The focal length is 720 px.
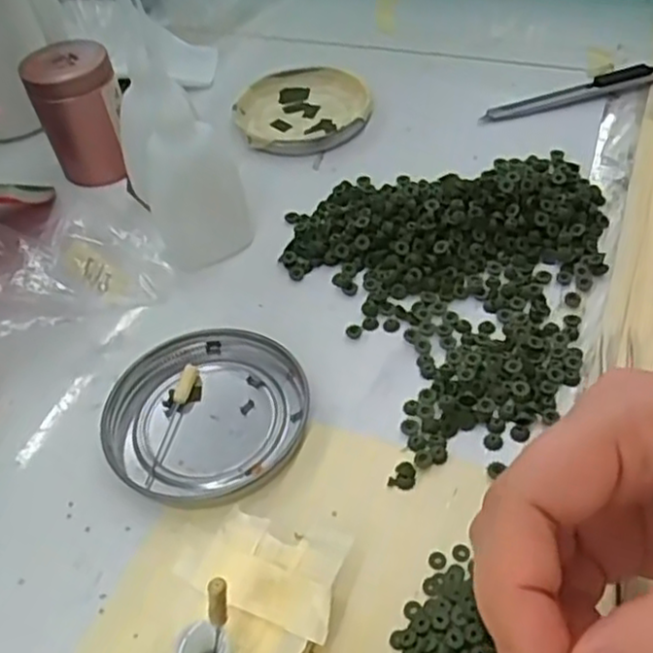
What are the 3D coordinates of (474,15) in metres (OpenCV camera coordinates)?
(0.104, -0.219, 0.502)

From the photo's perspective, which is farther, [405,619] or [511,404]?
[511,404]

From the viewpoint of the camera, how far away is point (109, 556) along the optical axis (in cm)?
25.9

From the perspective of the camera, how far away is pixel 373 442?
0.910 feet

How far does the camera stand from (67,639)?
0.24 meters

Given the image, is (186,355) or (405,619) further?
(186,355)

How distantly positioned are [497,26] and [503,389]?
313 mm

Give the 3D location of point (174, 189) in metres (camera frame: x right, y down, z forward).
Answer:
(-0.068, -0.061, 0.328)

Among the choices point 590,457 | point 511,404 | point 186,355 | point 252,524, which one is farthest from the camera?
point 186,355

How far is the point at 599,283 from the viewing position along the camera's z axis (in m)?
0.32

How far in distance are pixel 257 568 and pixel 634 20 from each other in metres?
0.44

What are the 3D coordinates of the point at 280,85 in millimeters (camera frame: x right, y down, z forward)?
(-29, -151, 452)

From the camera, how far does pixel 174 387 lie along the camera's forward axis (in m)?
0.30

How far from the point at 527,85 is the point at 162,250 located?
0.24 meters

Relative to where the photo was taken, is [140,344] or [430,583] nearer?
[430,583]

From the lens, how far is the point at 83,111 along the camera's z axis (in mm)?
379

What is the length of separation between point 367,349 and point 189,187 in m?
0.11

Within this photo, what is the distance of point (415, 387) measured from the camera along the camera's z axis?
292mm

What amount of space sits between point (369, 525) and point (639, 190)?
0.707 feet

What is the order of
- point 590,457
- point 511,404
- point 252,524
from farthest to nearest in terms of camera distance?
point 511,404, point 252,524, point 590,457

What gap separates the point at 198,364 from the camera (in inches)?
12.29

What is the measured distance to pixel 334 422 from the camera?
28.5 centimetres

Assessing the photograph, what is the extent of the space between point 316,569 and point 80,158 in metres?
0.28
